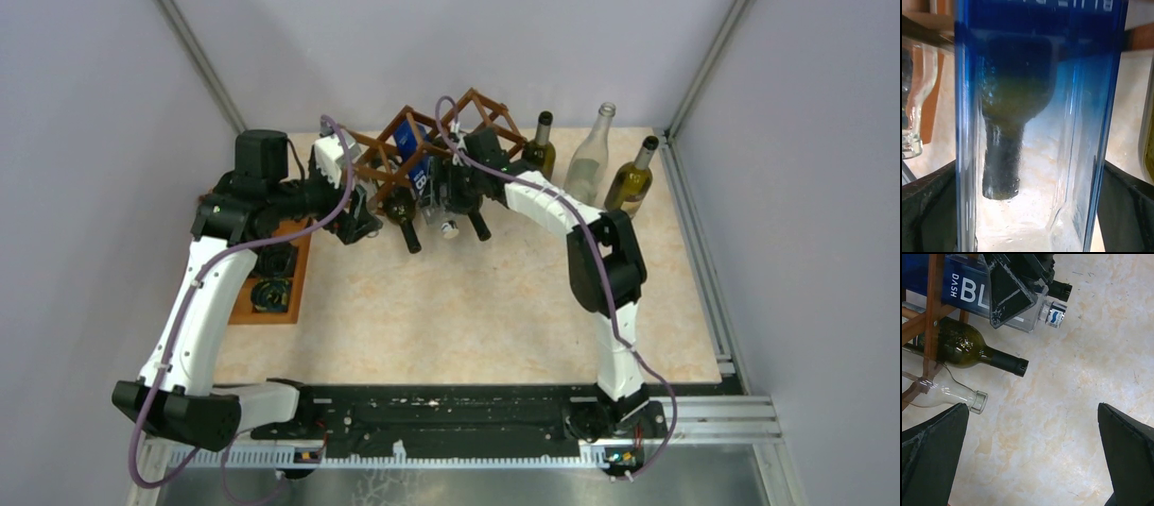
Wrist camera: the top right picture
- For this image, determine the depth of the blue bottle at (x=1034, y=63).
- Roughly 7.9 cm.
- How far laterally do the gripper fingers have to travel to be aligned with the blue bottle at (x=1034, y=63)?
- Right by 0.3 cm.
